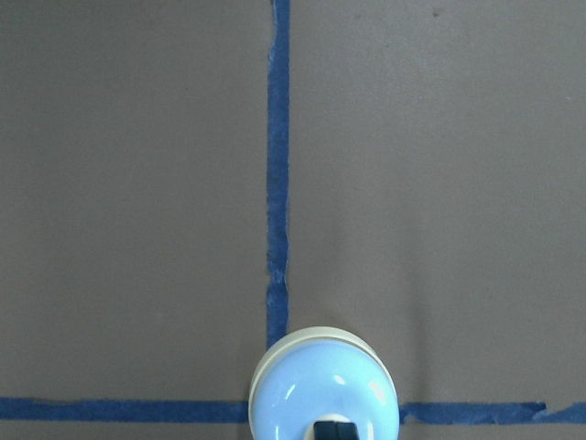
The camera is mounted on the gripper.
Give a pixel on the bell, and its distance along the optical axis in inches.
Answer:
column 323, row 389, 6.2 inches
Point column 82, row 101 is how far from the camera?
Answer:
~7.6 inches
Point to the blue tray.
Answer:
This image doesn't seem to have a blue tray in it.
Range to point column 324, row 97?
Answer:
~7.7 inches
